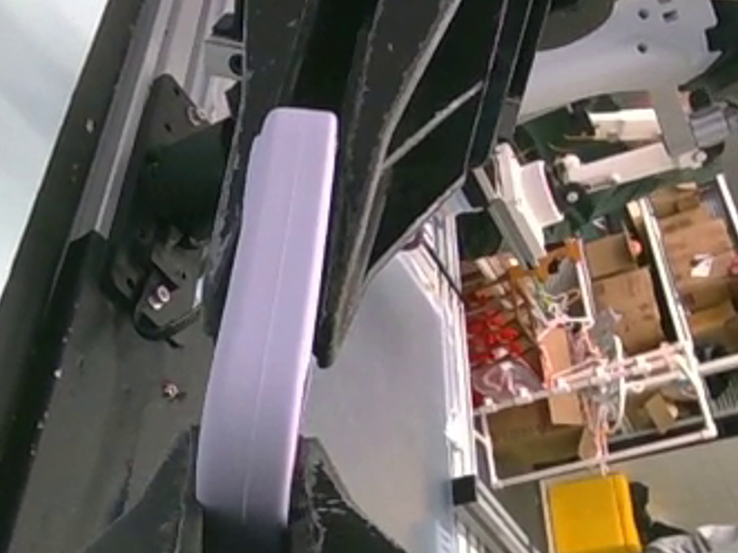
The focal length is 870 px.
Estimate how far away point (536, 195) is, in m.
1.48
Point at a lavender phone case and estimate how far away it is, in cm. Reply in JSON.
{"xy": [284, 275], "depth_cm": 12.5}
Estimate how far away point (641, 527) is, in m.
4.16
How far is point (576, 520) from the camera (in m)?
4.01
